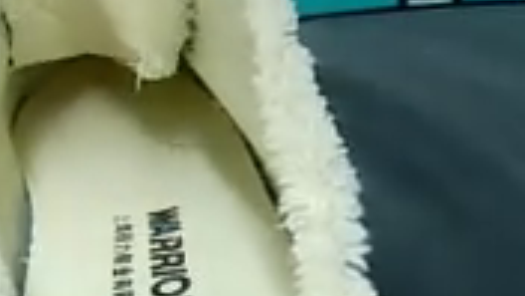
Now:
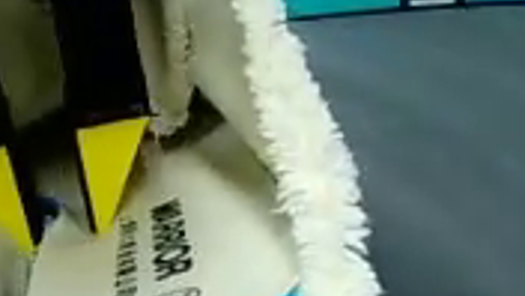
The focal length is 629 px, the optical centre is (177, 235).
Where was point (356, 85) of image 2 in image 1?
[353, 85]
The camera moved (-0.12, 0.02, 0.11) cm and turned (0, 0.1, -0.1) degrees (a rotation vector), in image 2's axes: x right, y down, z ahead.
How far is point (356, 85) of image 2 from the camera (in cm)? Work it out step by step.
Same point in image 1: (353, 85)
Lens distortion: too large to triangulate
Depth by eye ≈ 29.2 cm
